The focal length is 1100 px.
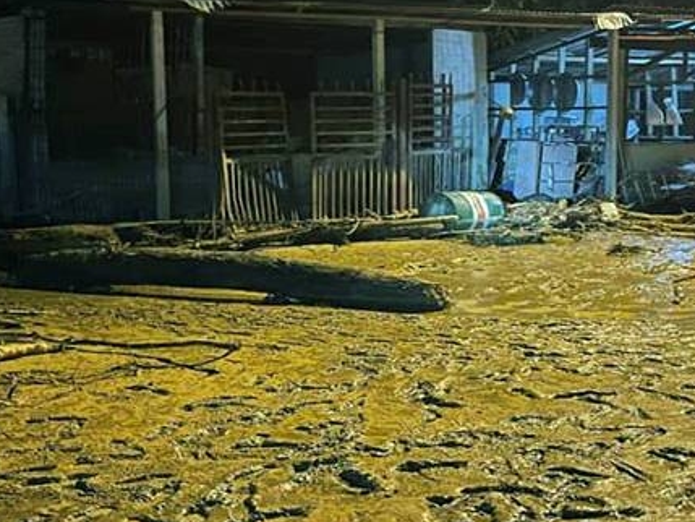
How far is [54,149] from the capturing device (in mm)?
17647

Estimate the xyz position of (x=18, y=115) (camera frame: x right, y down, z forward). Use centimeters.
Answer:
(-473, -210, 1626)

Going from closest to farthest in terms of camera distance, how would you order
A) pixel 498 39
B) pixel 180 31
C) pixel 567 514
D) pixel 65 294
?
pixel 567 514, pixel 65 294, pixel 180 31, pixel 498 39

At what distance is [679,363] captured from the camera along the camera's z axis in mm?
8253

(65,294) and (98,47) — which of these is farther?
(98,47)

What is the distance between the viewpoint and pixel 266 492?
18.2 feet

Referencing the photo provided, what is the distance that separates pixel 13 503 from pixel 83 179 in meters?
11.2

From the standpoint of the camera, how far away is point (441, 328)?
32.5ft

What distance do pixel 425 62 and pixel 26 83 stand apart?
7.27 m

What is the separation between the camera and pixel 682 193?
20.0m

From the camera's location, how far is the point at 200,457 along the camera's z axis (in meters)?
6.17

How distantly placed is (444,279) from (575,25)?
27.4ft

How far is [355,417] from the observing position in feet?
22.8

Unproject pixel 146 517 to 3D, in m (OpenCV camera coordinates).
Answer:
(-0.93, 1.20, 5.25)

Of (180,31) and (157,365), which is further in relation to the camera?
(180,31)

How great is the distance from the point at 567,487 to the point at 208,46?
16.1m

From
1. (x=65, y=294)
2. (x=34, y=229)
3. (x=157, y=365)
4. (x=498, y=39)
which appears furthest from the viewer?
(x=498, y=39)

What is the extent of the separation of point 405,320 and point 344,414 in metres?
3.45

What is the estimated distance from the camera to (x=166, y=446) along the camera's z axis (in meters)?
6.41

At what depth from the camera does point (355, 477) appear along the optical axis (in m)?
5.76

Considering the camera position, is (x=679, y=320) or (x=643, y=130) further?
(x=643, y=130)

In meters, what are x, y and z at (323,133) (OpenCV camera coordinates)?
(-0.38, -2.03, 17.63)

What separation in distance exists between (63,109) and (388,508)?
1370 centimetres
